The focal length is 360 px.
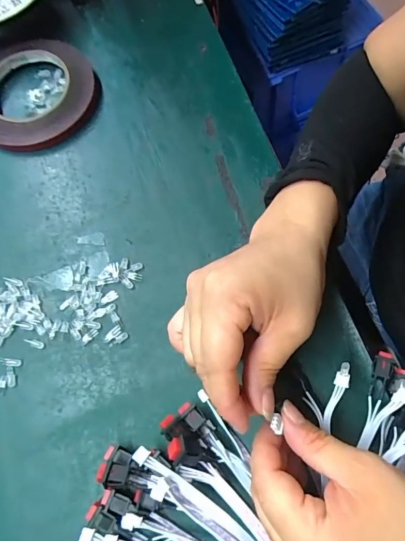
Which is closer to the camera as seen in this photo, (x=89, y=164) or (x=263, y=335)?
(x=263, y=335)

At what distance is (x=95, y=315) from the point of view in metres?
0.292

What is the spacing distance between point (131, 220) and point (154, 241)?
30 millimetres

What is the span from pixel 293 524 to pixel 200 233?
21.3cm

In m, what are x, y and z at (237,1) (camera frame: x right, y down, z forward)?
(0.075, -0.541, 0.743)

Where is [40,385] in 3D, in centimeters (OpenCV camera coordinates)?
(-12.0, 8.7, 28.2)

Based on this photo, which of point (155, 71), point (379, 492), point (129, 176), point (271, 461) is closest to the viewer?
point (379, 492)

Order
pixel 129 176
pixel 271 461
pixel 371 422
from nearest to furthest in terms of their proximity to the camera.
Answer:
pixel 271 461, pixel 371 422, pixel 129 176

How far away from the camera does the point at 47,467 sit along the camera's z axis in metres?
0.263

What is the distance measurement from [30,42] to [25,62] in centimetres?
2.4

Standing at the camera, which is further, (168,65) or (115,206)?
(168,65)

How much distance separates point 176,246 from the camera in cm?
30.7

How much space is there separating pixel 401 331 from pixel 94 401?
0.944ft

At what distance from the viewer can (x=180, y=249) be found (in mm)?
306

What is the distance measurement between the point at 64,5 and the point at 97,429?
0.436 metres

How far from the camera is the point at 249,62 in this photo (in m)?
0.789

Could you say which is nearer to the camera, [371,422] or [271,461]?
[271,461]

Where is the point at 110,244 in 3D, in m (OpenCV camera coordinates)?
(-0.076, -0.021, 0.315)

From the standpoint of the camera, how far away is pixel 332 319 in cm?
27.2

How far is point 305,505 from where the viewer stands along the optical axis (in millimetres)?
166

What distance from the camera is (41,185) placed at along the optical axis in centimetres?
34.1

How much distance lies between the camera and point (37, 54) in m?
0.381

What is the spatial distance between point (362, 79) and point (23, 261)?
0.339 m
